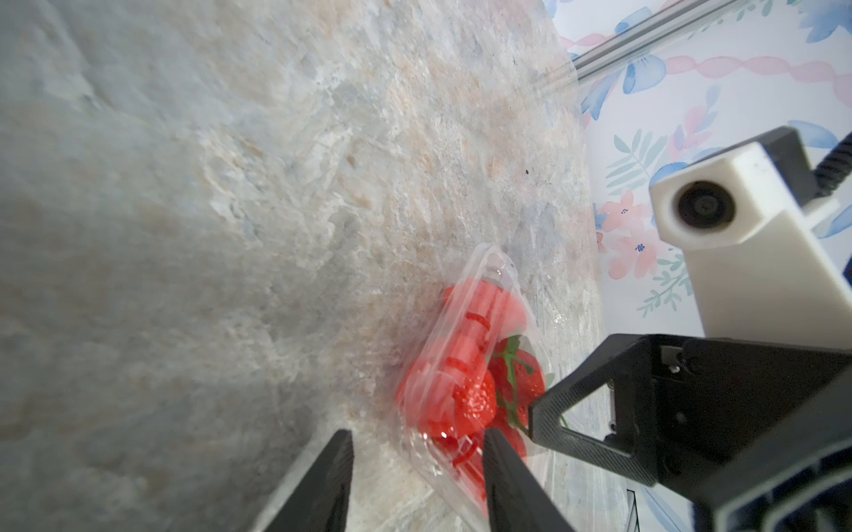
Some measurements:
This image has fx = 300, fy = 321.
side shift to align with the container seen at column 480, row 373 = right 1 in
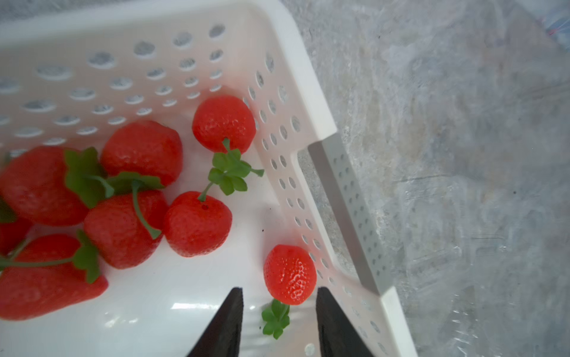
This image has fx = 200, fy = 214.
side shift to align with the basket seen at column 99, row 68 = left 3 in
